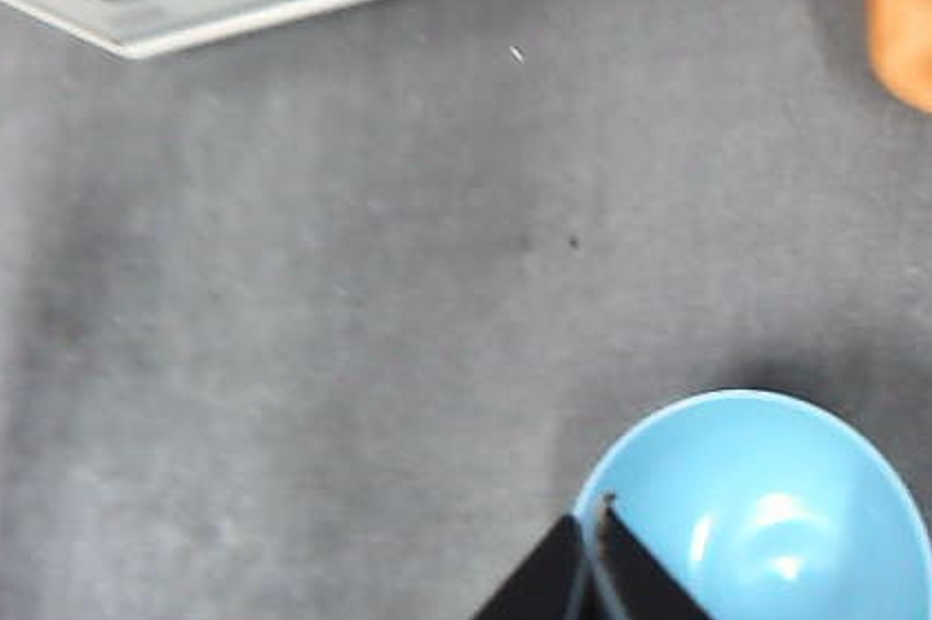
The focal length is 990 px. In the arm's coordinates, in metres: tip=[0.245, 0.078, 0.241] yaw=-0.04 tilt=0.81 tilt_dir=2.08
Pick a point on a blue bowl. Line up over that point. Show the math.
Blue bowl: pixel (764, 503)
Spot straight below the gripper: (904, 597)
Gap right in the image: about -0.052 m
Gap up in the image: about 0.034 m
Image right, in the arm's axes = (cos(yaw), sin(yaw)) = (cos(-0.04), sin(-0.04)) = (0.999, -0.040)
Image up, in the arm's axes = (-sin(yaw), cos(yaw)) = (0.040, 0.999)
Move = gap right * image right + gap up * image up = -0.052 * (0.999, -0.040) + 0.034 * (0.040, 0.999) = (-0.051, 0.036) m
New position = tip + move = (0.245, 0.078) + (-0.051, 0.036) = (0.194, 0.114) m
Length of the move = sqrt((-0.051)^2 + 0.036^2) = 0.062 m
Already lined up (within 0.02 m)? 0.062 >= 0.02, so no
